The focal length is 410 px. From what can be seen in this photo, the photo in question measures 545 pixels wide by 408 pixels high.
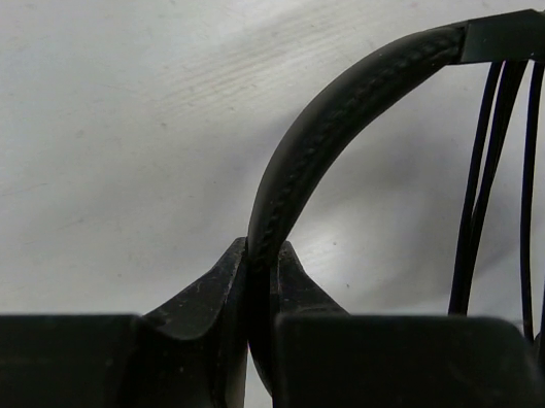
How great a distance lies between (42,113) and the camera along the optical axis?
19.4cm

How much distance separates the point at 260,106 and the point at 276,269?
11.7cm

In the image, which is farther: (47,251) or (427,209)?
(427,209)

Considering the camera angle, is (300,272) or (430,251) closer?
(300,272)

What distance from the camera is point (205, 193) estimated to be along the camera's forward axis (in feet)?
0.691

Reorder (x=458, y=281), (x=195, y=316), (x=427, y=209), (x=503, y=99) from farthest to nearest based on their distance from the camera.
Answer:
(x=427, y=209), (x=458, y=281), (x=503, y=99), (x=195, y=316)

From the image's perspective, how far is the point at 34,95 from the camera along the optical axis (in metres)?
0.192

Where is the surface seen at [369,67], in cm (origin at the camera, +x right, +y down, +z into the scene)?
(2.5, -3.5, 10.4)

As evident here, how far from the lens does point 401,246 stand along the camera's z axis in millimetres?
230

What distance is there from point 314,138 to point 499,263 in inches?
7.58

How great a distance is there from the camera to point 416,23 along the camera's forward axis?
207 mm

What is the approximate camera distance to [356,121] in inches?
4.07

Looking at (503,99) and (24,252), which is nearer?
(503,99)

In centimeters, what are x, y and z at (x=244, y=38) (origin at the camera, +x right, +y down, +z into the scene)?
(-1.4, -8.1, 19.8)

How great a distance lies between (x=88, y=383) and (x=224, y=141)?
0.182 metres

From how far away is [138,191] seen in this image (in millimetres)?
206

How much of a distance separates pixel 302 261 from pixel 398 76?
0.140 m

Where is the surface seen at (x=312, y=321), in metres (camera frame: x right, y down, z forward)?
(0.003, 0.010, 0.033)

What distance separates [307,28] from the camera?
0.201 m

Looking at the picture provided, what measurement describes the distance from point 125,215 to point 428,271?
17.2 centimetres

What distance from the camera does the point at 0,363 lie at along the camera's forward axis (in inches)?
1.25

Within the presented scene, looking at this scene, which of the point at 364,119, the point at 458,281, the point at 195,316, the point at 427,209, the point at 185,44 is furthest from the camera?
the point at 427,209

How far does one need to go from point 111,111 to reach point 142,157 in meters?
0.026
